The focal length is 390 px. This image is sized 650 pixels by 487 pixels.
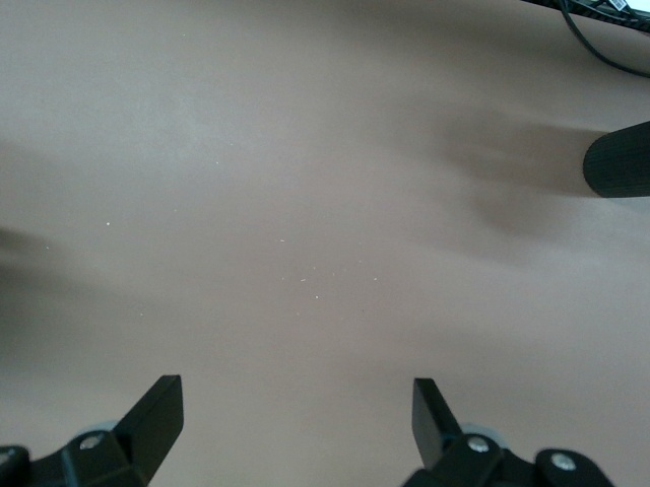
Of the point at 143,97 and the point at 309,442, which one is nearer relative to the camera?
the point at 143,97

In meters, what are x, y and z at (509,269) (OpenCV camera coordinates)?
(0.272, 0.036, 0.586)

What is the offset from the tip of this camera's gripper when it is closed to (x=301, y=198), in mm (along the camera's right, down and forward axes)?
(-28, -129, 417)

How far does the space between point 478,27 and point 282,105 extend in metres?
0.299

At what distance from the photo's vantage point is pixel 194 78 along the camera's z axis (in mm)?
566

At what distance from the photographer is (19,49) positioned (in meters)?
0.566

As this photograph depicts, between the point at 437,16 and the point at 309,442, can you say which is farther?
the point at 309,442

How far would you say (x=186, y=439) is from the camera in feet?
2.037

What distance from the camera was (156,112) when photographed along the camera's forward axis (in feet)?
1.876

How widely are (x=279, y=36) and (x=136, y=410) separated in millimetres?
560

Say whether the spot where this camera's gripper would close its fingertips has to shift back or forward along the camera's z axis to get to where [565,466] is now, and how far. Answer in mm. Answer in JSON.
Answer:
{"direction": "back", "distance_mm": 70}

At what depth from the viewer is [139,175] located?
581mm

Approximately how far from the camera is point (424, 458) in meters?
0.128

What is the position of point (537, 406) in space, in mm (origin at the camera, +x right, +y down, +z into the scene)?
(327, 251, 606)

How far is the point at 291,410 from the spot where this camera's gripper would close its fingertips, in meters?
0.494

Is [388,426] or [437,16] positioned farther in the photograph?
[388,426]

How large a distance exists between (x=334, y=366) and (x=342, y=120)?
0.371 m

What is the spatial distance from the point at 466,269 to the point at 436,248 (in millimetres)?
57

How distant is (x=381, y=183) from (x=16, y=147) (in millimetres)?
545

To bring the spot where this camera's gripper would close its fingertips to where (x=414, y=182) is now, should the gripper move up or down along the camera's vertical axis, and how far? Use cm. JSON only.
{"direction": "up", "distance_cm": 15.2}

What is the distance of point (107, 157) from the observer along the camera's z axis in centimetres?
58.0

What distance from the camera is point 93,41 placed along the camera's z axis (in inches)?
22.19

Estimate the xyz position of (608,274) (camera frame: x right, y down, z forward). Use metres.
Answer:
(0.422, 0.044, 0.585)

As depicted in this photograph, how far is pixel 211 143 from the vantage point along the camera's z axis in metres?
0.575

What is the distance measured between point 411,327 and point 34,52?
27.07 inches
